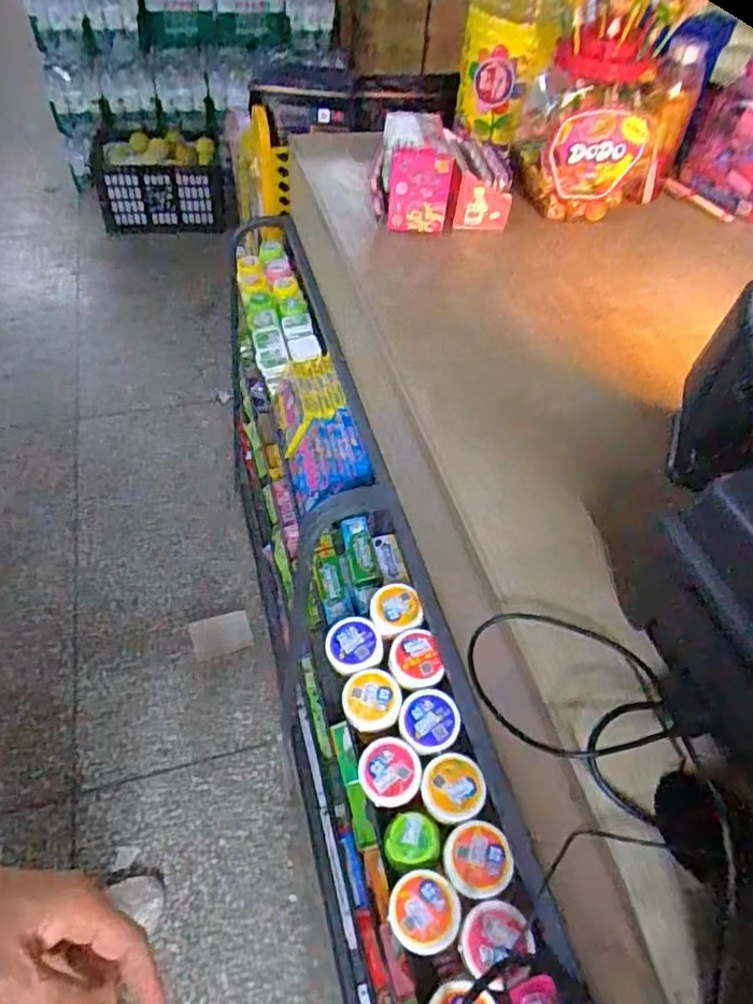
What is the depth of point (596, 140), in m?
0.751
